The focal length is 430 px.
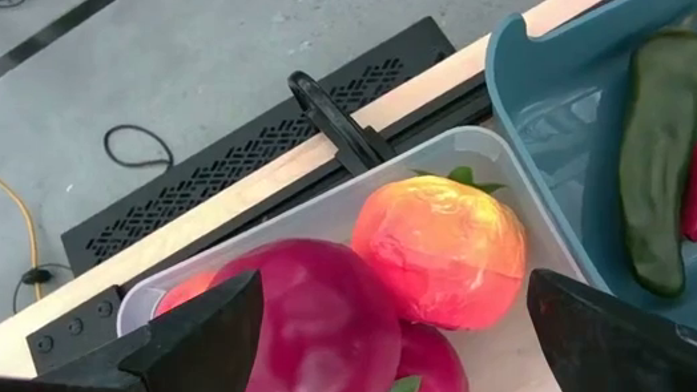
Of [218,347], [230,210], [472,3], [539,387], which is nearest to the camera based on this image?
[218,347]

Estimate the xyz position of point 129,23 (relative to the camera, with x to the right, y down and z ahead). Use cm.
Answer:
(-67.1, -52.9, 135.4)

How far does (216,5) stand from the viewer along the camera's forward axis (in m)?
1.311

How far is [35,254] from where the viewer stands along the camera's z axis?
1210mm

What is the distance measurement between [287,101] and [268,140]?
5.9 centimetres

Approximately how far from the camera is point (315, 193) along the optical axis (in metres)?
0.234

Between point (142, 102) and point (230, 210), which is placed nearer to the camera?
point (230, 210)

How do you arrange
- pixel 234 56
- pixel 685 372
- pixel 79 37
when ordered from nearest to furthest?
pixel 685 372
pixel 234 56
pixel 79 37

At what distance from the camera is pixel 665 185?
0.189 m

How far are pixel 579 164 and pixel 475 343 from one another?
0.108 metres

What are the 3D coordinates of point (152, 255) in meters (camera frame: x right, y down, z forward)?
(-0.114, 0.035, 0.250)

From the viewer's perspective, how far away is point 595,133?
0.225 meters

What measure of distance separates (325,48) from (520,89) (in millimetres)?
1062

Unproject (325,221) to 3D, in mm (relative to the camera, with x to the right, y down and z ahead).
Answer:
(-10, 11, 192)

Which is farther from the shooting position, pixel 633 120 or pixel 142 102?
pixel 142 102

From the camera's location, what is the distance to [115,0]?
1385 millimetres

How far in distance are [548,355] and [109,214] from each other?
0.615 metres

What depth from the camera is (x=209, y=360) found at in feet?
0.250

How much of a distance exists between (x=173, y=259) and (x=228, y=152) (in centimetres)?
36.0

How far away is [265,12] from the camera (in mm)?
1274

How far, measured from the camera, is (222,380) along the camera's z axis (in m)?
0.081

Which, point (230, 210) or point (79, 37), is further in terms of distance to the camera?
point (79, 37)

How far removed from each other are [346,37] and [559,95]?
105.2 cm
